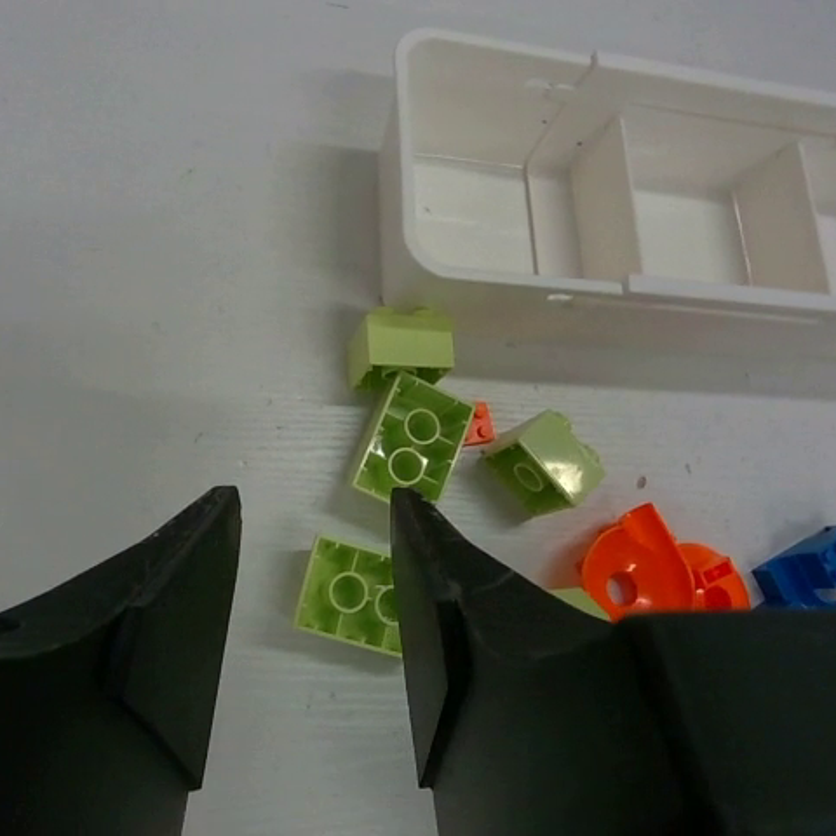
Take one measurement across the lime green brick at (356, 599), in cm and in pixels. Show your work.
Actual span ≈ 3.1 cm
Edges: (345, 642), (370, 550)
Apparent span = √((370 - 345)² + (642 - 550)²) = 95 px
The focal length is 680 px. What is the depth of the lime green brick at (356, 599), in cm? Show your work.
Distance = focal length × actual span / apparent span = 680 × 3.1 / 95 = 22.2 cm
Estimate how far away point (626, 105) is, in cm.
27.1
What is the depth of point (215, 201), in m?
0.27
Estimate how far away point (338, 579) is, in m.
0.22
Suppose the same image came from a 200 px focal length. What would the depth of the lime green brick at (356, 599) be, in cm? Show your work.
Distance = focal length × actual span / apparent span = 200 × 3.1 / 95 = 6.5 cm
